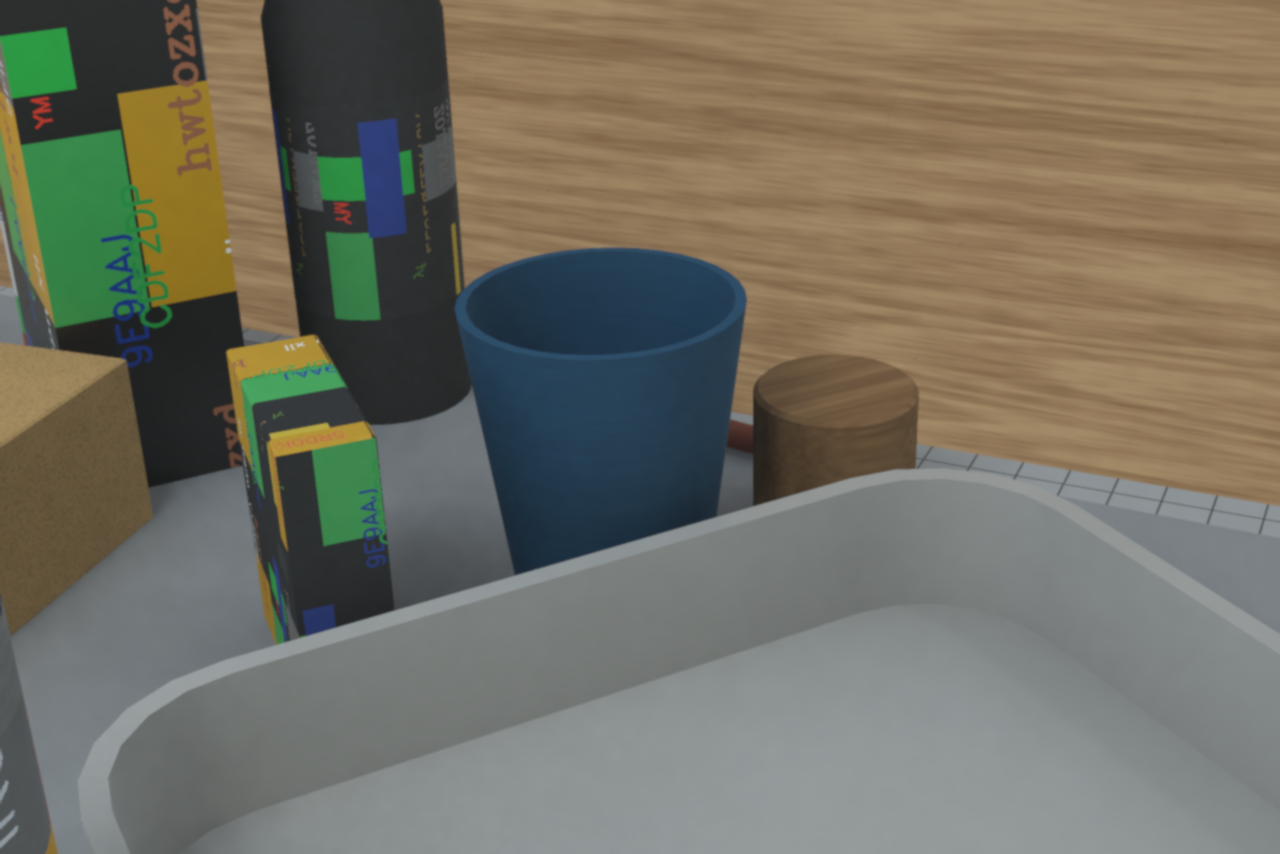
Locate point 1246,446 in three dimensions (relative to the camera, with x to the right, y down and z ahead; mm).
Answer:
(315, 10, 933)

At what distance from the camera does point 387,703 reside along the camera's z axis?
443 mm

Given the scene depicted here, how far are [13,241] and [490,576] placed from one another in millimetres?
216

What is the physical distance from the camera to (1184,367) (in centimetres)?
92.9

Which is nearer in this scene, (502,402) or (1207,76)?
(502,402)

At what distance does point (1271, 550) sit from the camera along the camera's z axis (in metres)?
0.538

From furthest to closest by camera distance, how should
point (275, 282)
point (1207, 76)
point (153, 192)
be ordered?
point (275, 282) → point (1207, 76) → point (153, 192)

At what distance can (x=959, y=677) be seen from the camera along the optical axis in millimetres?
478

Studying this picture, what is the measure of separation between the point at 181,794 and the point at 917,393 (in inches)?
9.40

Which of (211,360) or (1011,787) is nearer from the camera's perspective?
(1011,787)

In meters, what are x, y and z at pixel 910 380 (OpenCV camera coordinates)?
(0.081, -0.014, 0.536)

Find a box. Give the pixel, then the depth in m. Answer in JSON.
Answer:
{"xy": [309, 489], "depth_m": 0.433}

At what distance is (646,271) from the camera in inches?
20.60

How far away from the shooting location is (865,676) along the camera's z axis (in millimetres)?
480

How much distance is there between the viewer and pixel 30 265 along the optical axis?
0.582m

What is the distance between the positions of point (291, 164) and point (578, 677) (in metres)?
0.224

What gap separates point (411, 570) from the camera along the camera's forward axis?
542mm

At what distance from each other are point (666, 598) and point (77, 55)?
23.8 cm
